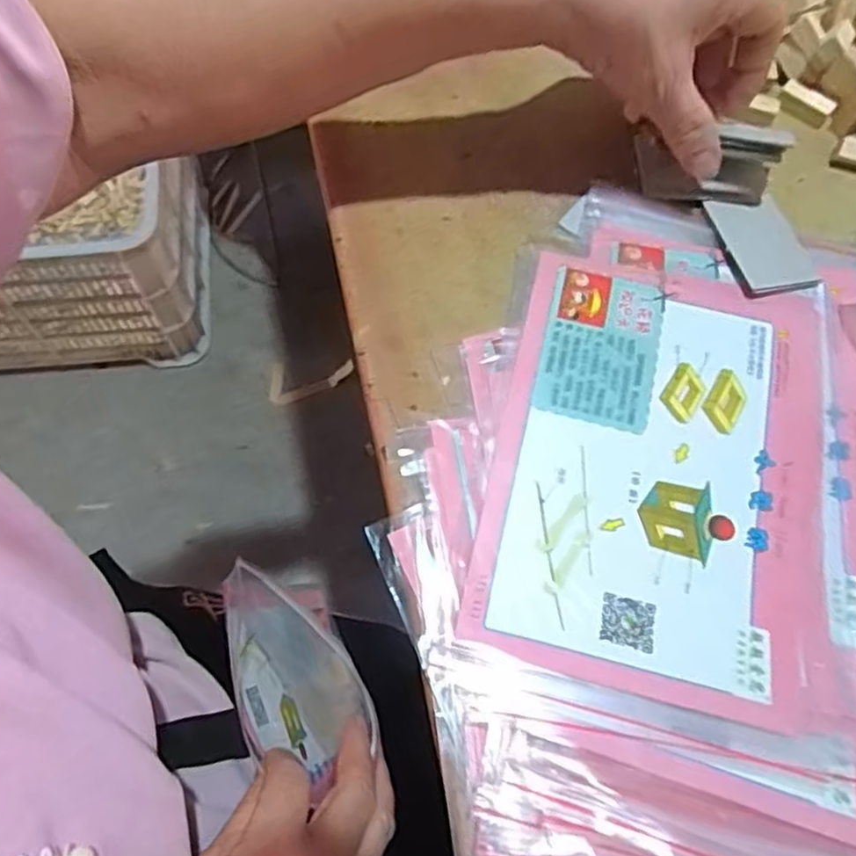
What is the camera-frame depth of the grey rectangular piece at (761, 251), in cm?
37.0
